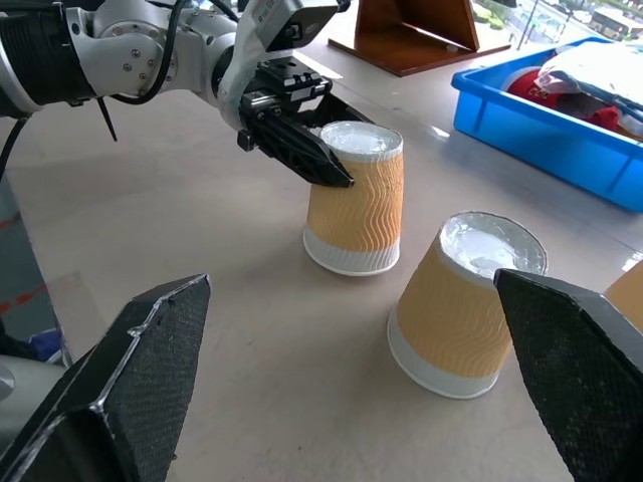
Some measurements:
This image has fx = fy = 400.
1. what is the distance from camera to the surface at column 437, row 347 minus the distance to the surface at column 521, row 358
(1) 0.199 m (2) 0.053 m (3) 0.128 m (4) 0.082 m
(3) 0.128 m
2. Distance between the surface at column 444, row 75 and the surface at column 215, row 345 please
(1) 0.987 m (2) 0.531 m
(2) 0.531 m
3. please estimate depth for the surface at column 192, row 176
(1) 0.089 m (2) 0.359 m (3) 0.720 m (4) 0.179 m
(2) 0.359 m
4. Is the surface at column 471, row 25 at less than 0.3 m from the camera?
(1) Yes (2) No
(2) No
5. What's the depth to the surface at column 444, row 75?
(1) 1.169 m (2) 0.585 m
(2) 0.585 m
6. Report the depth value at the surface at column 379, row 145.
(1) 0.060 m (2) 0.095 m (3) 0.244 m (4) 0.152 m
(3) 0.244 m
